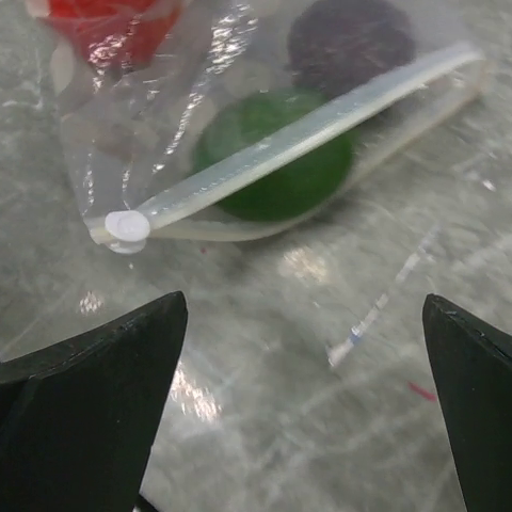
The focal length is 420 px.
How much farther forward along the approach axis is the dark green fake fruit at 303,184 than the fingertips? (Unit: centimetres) 7.5
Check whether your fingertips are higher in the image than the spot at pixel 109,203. no
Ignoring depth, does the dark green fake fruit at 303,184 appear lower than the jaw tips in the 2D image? no
